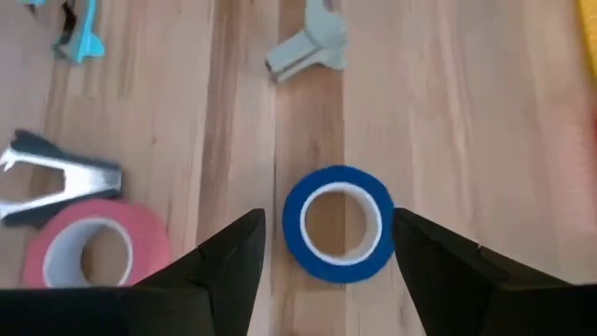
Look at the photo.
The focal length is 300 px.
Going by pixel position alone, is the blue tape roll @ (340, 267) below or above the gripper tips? Below.
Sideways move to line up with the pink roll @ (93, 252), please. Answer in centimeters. 13.2 centimeters left.
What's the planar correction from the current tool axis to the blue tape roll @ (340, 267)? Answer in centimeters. 0.8 centimeters right, 4.6 centimeters down.
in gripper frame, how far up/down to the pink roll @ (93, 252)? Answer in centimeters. 5.0 centimeters down.
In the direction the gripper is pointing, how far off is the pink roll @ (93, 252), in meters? 0.048 meters.
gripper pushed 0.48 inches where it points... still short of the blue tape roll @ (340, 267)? Yes.
